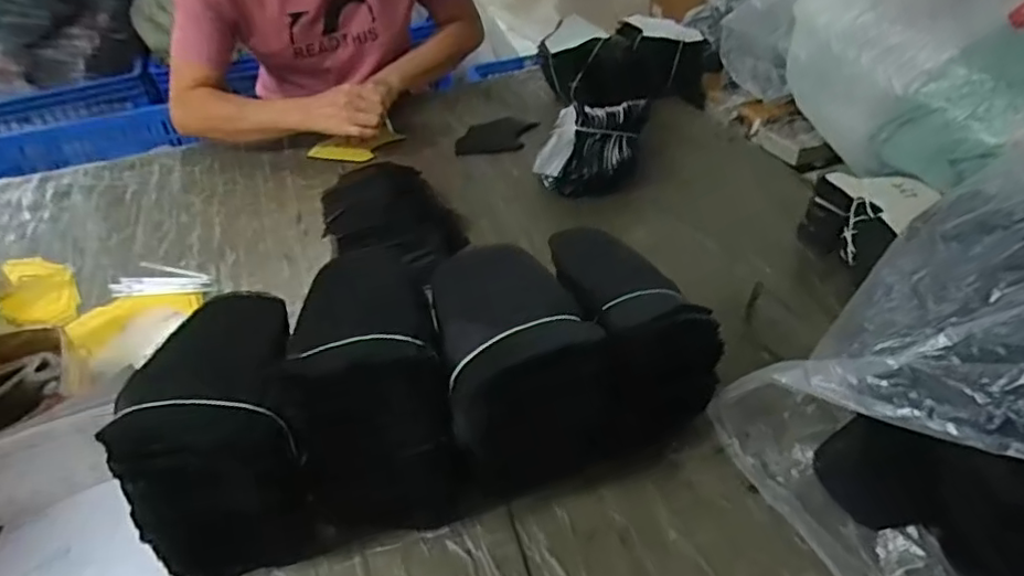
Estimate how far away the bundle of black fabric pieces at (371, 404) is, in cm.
50.0
